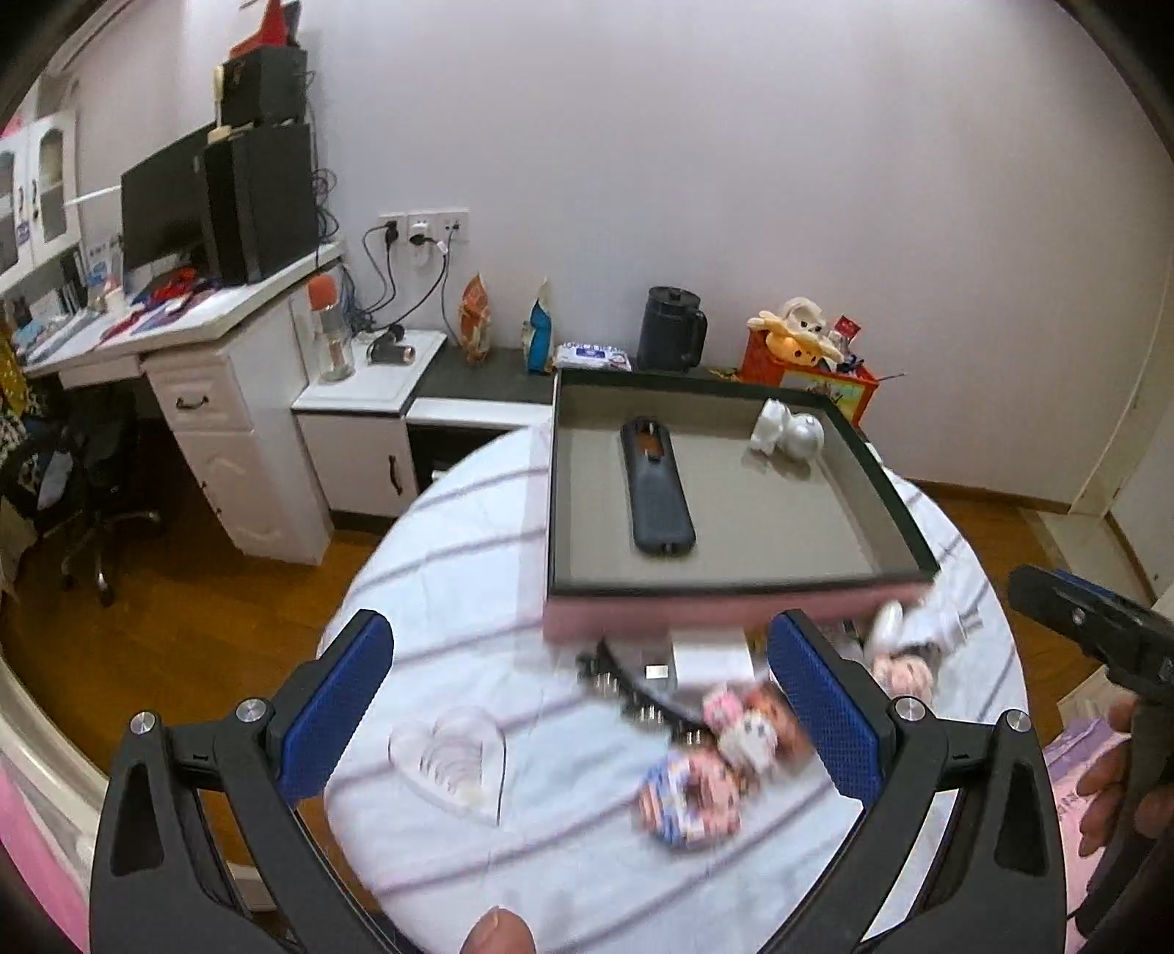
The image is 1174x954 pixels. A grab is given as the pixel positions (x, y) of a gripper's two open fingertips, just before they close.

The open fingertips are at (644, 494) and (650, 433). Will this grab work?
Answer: No

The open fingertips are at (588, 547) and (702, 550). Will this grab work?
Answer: No

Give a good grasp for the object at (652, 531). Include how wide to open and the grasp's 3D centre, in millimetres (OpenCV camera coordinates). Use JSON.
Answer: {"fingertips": [[615, 482], [690, 486]], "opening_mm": 63, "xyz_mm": [63, 1, 362]}

